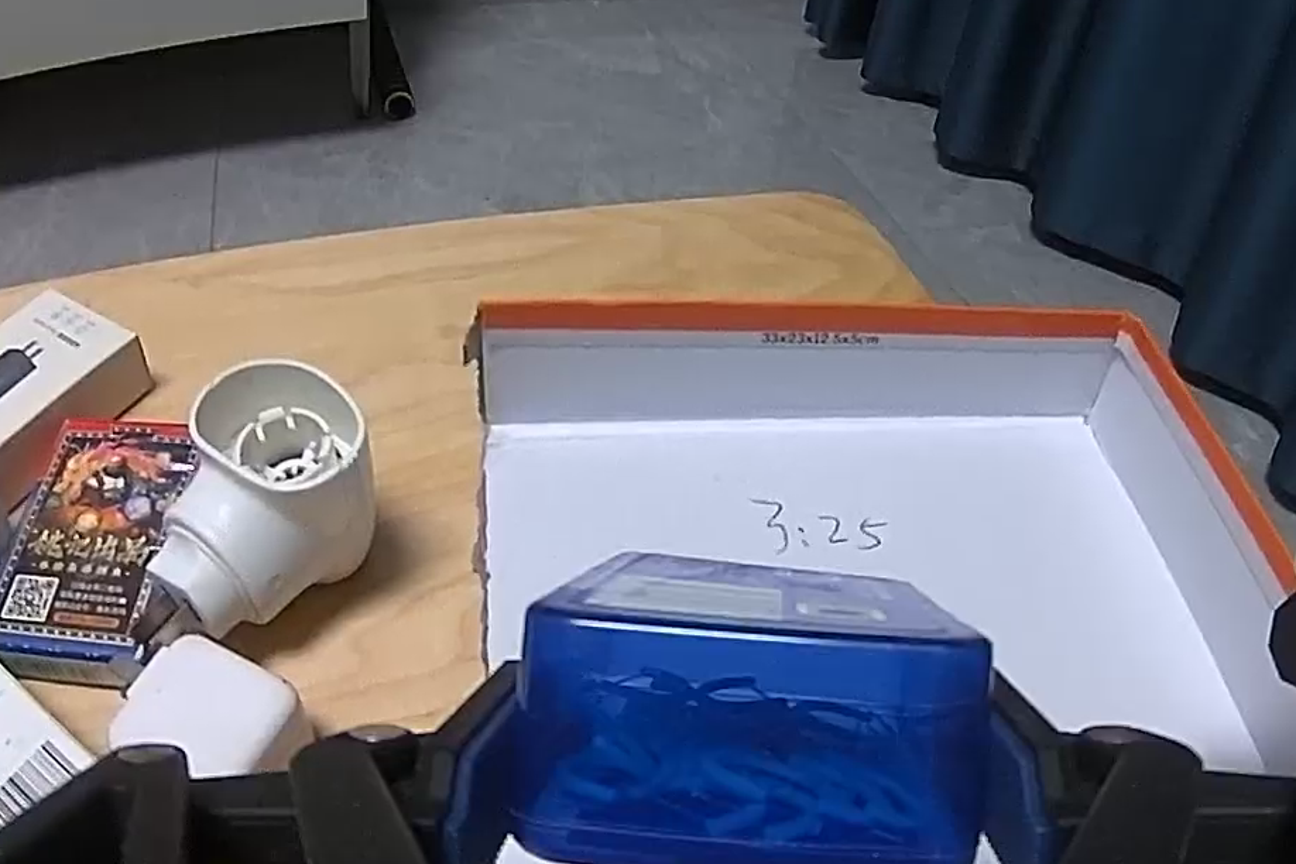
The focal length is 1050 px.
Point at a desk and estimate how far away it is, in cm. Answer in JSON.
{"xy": [301, 287], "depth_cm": 37.6}
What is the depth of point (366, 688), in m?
0.260
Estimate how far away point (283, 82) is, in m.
1.277
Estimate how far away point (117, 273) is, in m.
0.369
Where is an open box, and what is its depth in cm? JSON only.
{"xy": [1190, 407], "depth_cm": 32.6}
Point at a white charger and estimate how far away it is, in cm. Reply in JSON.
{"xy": [209, 710], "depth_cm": 21.7}
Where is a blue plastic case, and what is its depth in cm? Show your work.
Pixel: (753, 710)
Edge pixels: (515, 700), (990, 749)
Size in the image = sqrt((990 - 515)^2 + (749 - 700)^2) = 478 px
True size: about 5.5 cm
Distance from the camera = focal length * true size / size in the image = 1050 * 5.5 / 478 = 12.1 cm
